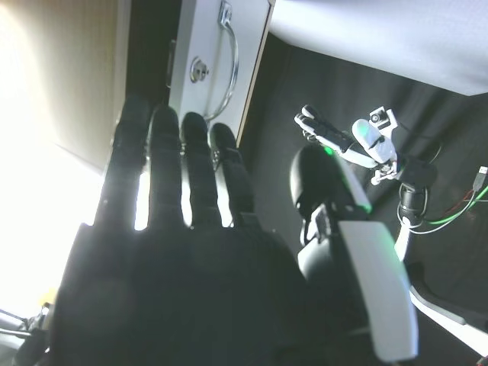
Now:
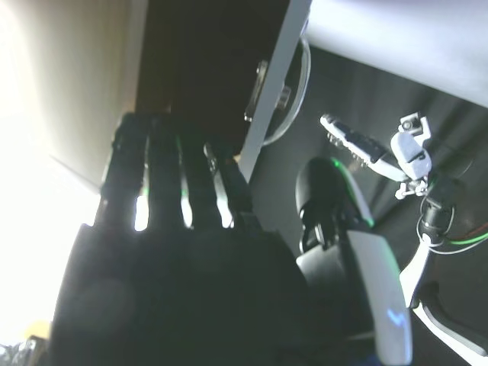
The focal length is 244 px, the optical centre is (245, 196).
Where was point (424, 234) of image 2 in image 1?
[404, 217]
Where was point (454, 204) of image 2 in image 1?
[427, 186]
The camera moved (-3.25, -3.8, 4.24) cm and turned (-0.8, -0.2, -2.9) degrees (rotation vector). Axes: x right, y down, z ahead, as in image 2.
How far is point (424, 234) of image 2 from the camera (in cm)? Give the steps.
In image 1: (404, 217)
Lens distortion: too large to triangulate
Estimated depth ≈ 61.8 cm
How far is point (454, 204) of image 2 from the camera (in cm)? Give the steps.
In image 1: (427, 186)
Lens distortion: too large to triangulate
Estimated depth ≈ 56.3 cm
